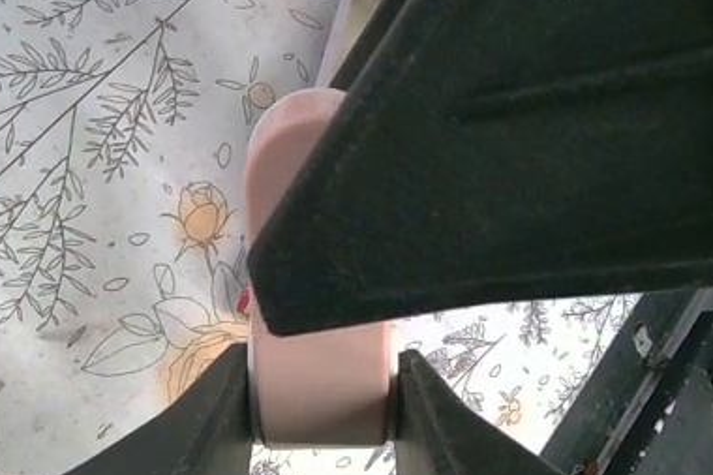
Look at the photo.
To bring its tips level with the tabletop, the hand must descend 0.09 metres.
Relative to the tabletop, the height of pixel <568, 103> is 0.17 metres.
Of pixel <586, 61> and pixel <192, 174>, pixel <192, 174> is lower.
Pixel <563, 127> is 0.17 metres above the tabletop.
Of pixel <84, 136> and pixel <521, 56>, pixel <84, 136> is lower.
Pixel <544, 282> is 0.16 metres above the tabletop.
